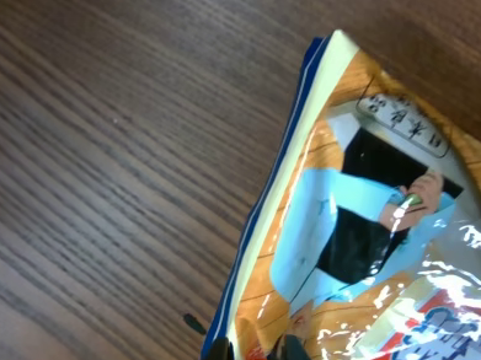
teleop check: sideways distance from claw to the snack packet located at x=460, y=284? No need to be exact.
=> Maybe 6cm to the right.
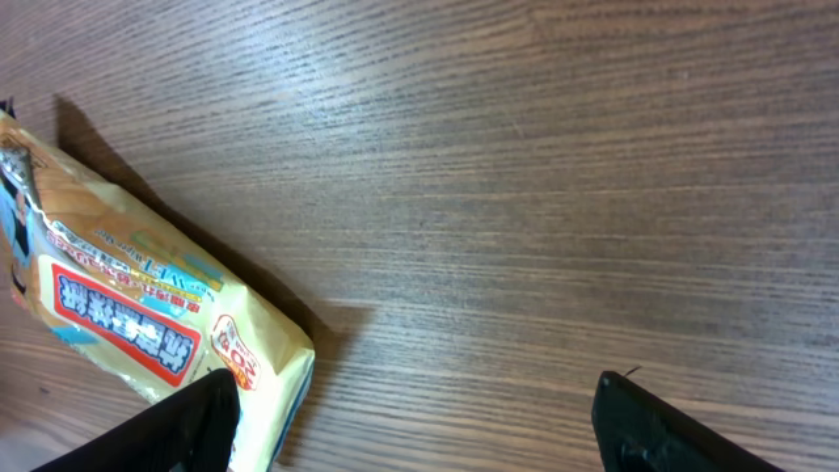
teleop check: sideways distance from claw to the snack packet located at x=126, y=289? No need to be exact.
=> Maybe 15cm to the left.
